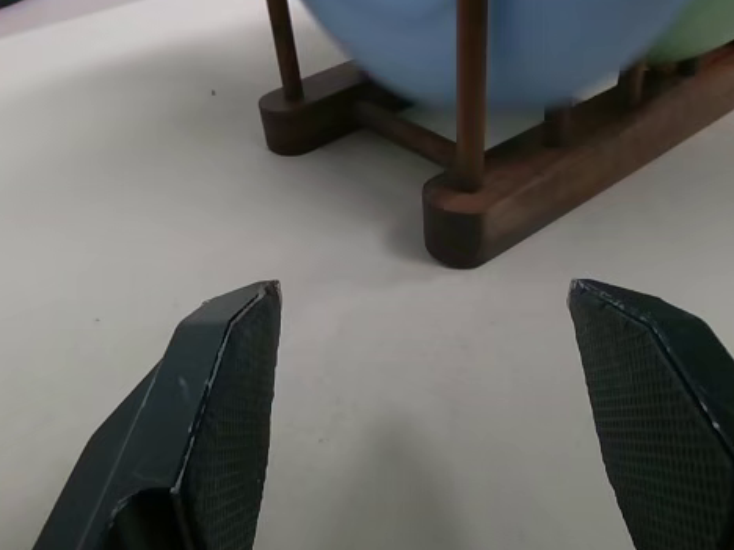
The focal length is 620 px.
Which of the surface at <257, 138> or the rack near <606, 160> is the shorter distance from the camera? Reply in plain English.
Of the surface at <257, 138> and the rack near <606, 160>, the lower depth value goes to the rack near <606, 160>.

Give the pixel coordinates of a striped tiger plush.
I can't answer that: there isn't a striped tiger plush in the photo.

